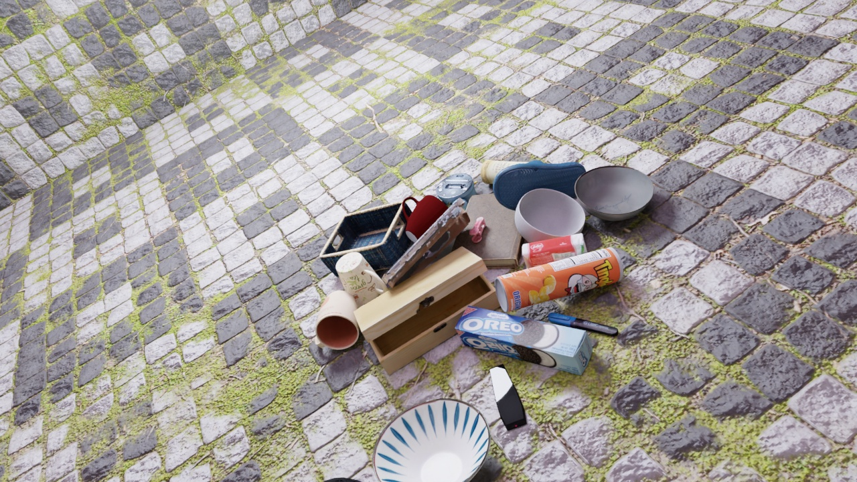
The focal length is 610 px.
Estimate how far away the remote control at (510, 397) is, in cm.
98.4
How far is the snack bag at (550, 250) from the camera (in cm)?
112.3
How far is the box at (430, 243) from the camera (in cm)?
120.4
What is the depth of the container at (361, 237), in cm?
135.6
